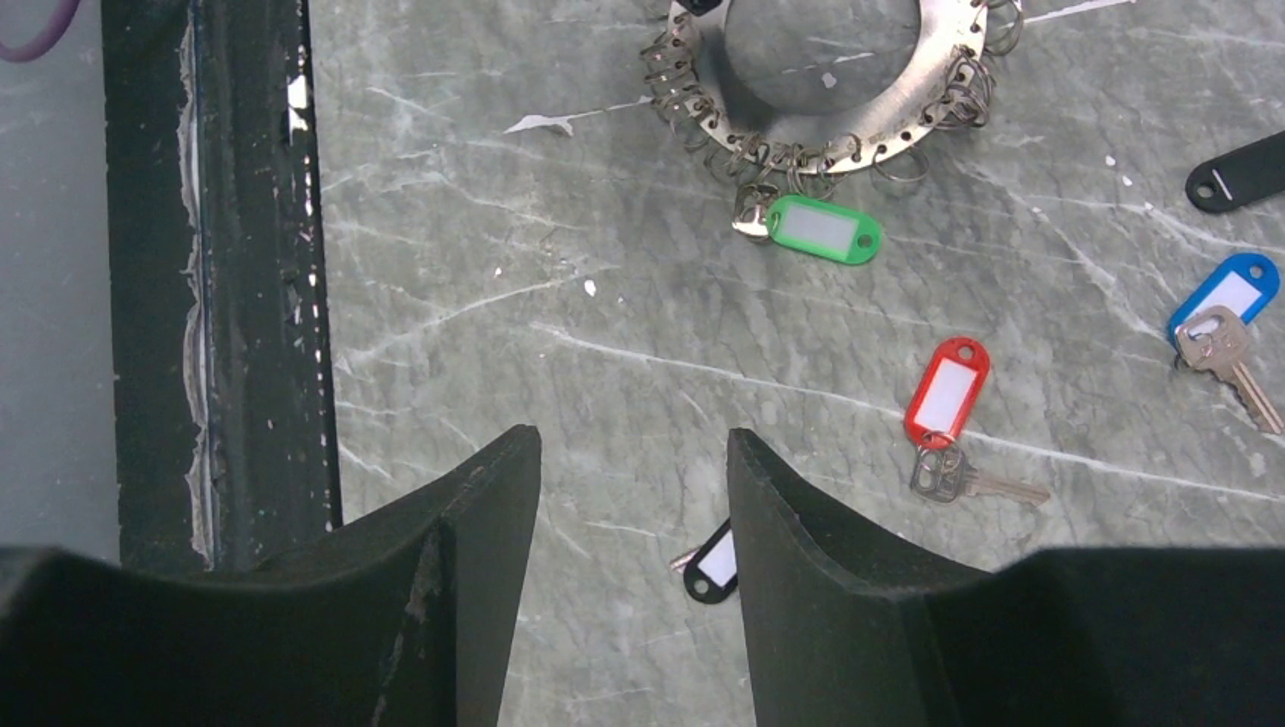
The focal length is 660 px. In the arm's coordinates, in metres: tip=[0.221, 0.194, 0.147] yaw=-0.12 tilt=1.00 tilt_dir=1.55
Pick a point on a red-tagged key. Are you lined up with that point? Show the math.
Red-tagged key: pixel (956, 371)
Where the gripper would land if lowered vertically: (695, 442)
Offset right in the image ~ 0.109 m
Offset up in the image ~ 0.029 m
Image right, in the arm's axes = (cos(yaw), sin(yaw)) = (cos(-0.12), sin(-0.12)) = (0.993, -0.120)
Image up, in the arm's axes = (-sin(yaw), cos(yaw)) = (0.120, 0.993)
Move = offset right * image right + offset up * image up = 0.109 * (0.993, -0.120) + 0.029 * (0.120, 0.993) = (0.112, 0.016) m
Goal = tip + move = (0.221, 0.194) + (0.112, 0.016) = (0.333, 0.210) m
Length of the move = sqrt(0.112**2 + 0.016**2) = 0.113 m
Lined up (within 0.02 m)? 0.113 >= 0.02, so no
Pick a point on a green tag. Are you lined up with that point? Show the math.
Green tag: pixel (828, 230)
Where the gripper would land if lowered vertically: (695, 442)
Offset right in the image ~ 0.059 m
Offset up in the image ~ 0.090 m
Image right, in the arm's axes = (cos(yaw), sin(yaw)) = (cos(-0.12), sin(-0.12)) = (0.993, -0.120)
Image up, in the arm's axes = (-sin(yaw), cos(yaw)) = (0.120, 0.993)
Move = offset right * image right + offset up * image up = 0.059 * (0.993, -0.120) + 0.090 * (0.120, 0.993) = (0.069, 0.082) m
Goal = tip + move = (0.221, 0.194) + (0.069, 0.082) = (0.290, 0.276) m
Length of the move = sqrt(0.069**2 + 0.082**2) = 0.107 m
Lined up (within 0.02 m)? 0.107 >= 0.02, so no
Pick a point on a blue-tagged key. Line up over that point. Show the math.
Blue-tagged key: pixel (1243, 287)
Where the gripper would land if lowered vertically: (695, 442)
Offset right in the image ~ 0.218 m
Offset up in the image ~ 0.061 m
Image right, in the arm's axes = (cos(yaw), sin(yaw)) = (cos(-0.12), sin(-0.12)) = (0.993, -0.120)
Image up, in the arm's axes = (-sin(yaw), cos(yaw)) = (0.120, 0.993)
Move = offset right * image right + offset up * image up = 0.218 * (0.993, -0.120) + 0.061 * (0.120, 0.993) = (0.224, 0.034) m
Goal = tip + move = (0.221, 0.194) + (0.224, 0.034) = (0.445, 0.228) m
Length of the move = sqrt(0.224**2 + 0.034**2) = 0.227 m
Lined up to begin with (within 0.02 m)? 0.227 >= 0.02, so no
